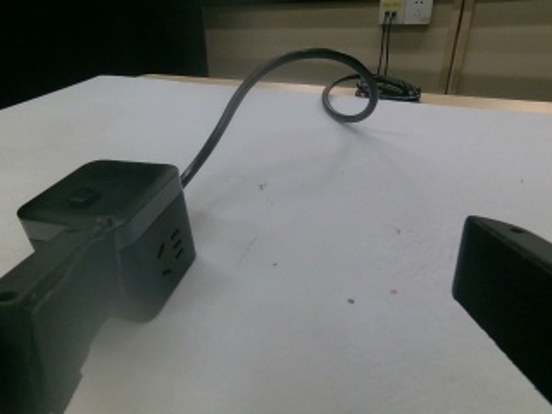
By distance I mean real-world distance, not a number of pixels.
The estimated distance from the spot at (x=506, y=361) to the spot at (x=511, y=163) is 18.7 centimetres.
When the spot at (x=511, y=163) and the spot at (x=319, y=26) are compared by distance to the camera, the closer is the spot at (x=511, y=163).
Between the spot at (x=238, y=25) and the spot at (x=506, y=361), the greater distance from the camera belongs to the spot at (x=238, y=25).
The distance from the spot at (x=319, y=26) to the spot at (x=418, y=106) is 118.2 centimetres.
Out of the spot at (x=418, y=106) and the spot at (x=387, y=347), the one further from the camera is the spot at (x=418, y=106).
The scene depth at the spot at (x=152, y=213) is 16.6 centimetres.
